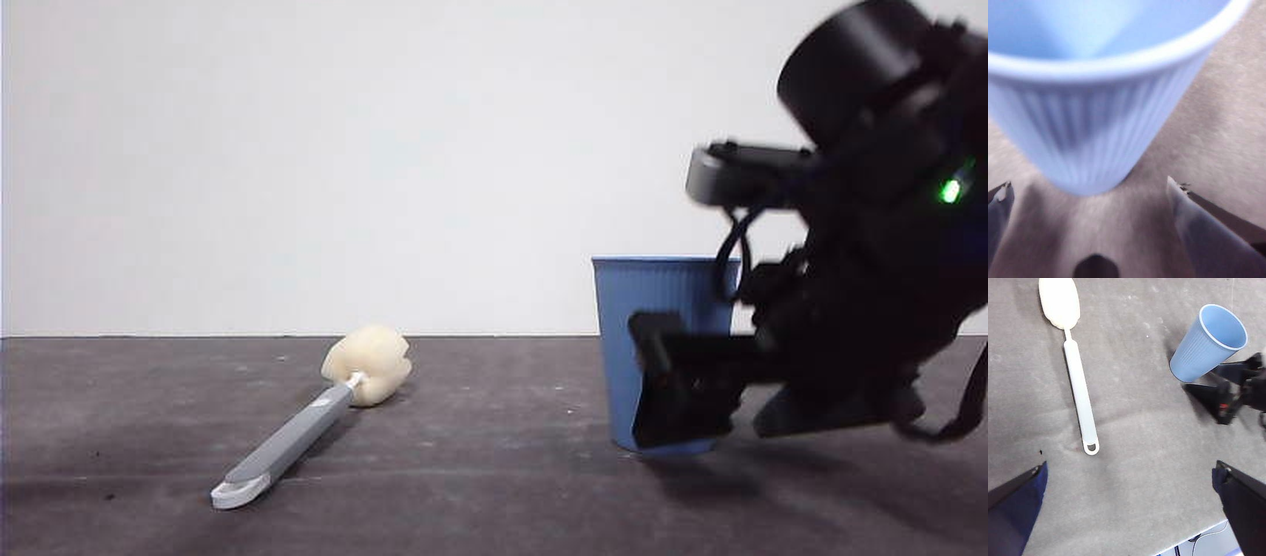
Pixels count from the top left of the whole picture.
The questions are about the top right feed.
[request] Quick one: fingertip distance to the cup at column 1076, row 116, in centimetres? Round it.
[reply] 9cm from the fingertips.
